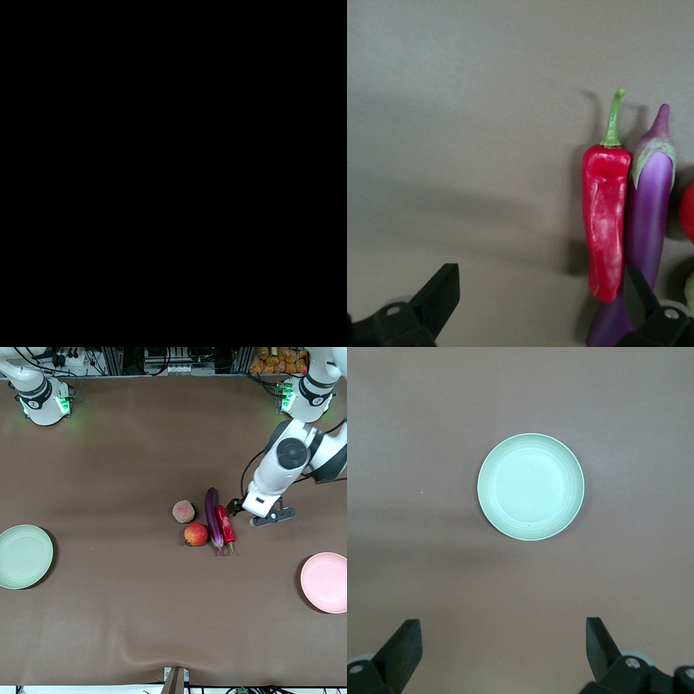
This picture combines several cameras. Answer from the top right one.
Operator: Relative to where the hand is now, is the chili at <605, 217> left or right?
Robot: Right for the chili at <605, 217>.
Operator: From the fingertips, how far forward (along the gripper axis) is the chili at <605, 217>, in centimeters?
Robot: 7 centimeters forward.
